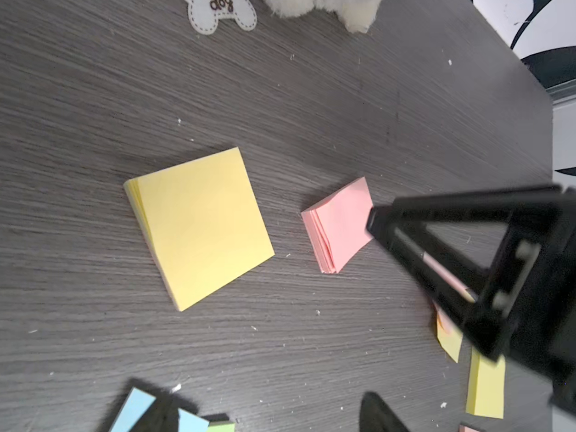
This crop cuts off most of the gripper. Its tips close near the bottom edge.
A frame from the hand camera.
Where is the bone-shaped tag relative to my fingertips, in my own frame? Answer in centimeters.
3.0 to the left, 12.6 up, 18.8 forward
